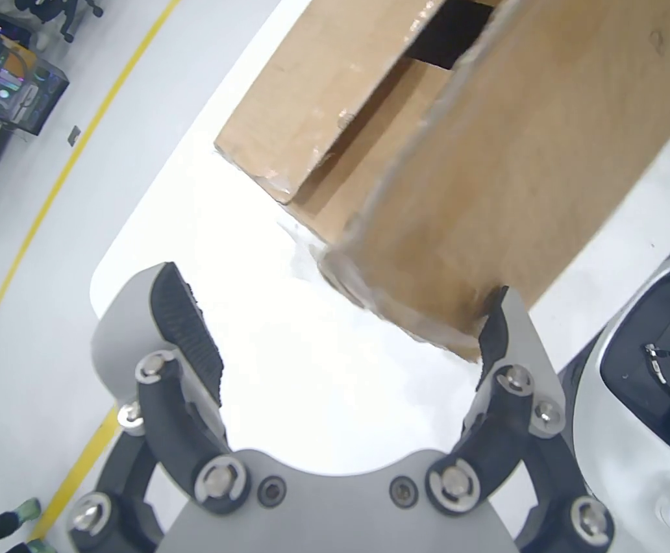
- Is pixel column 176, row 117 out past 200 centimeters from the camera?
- no
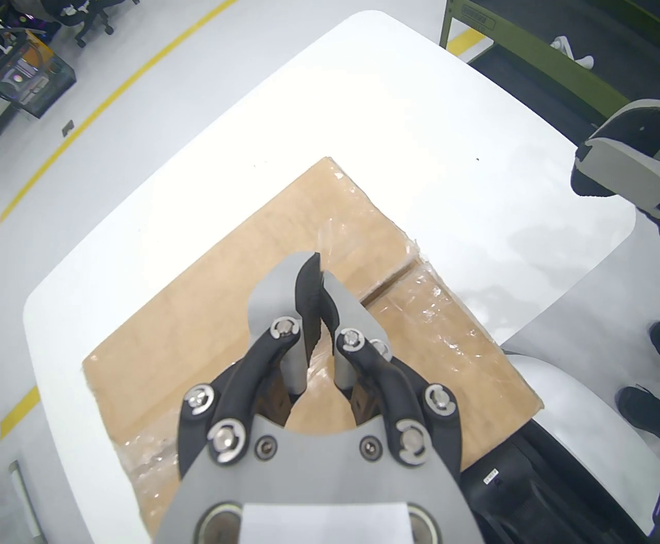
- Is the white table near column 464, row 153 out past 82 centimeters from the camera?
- no
